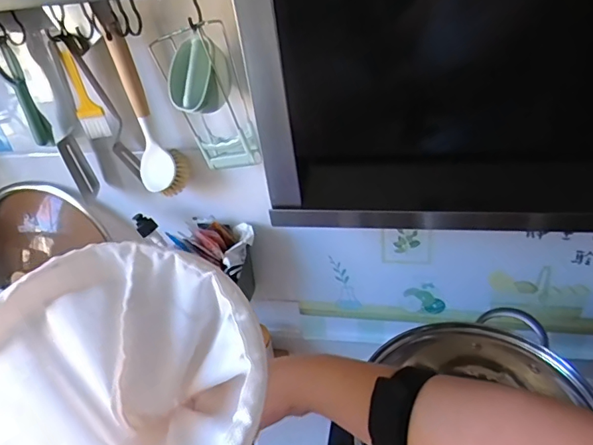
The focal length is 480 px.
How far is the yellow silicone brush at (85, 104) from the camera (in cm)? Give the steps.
Edges: (61, 49), (102, 138)
Real size across the line of sight ≈ 13.7 cm
Size in pixels = √((102 - 61)² + (138 - 49)²) = 98 px
Depth = focal length · real size / size in pixels = 480 · 13.7 / 98 = 67.1 cm
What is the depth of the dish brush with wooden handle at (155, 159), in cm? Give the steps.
Edges: (123, 37), (165, 195)
Real size across the line of sight ≈ 22.9 cm
Size in pixels = √((165 - 123)² + (195 - 37)²) = 163 px
Depth = focal length · real size / size in pixels = 480 · 22.9 / 163 = 67.4 cm
